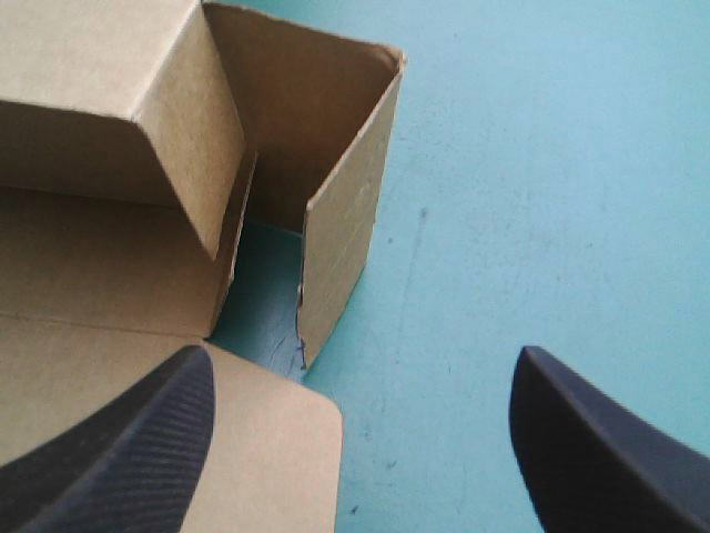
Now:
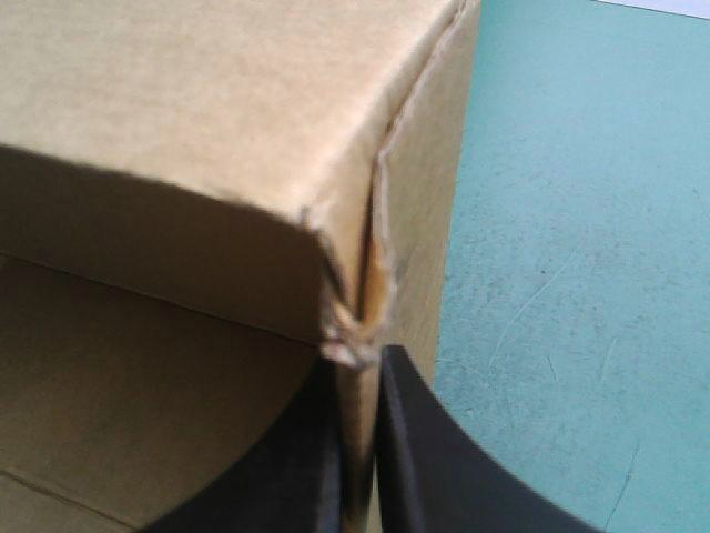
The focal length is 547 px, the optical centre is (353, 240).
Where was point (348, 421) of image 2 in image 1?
on the gripper
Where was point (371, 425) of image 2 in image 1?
on the gripper
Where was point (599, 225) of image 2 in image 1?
hidden
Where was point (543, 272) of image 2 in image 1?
hidden
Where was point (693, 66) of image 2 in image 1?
out of view
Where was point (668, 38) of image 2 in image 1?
out of view
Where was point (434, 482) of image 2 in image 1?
on the gripper
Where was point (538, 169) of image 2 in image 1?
hidden
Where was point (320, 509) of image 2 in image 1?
on the gripper
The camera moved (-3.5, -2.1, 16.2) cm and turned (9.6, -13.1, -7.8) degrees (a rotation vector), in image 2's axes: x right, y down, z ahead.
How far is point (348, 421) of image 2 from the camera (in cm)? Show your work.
In image 1: it moves with the camera, so can't triangulate
Depth ≈ 8.8 cm
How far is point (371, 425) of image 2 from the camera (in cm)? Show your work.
In image 1: it moves with the camera, so can't triangulate
Depth ≈ 9.2 cm
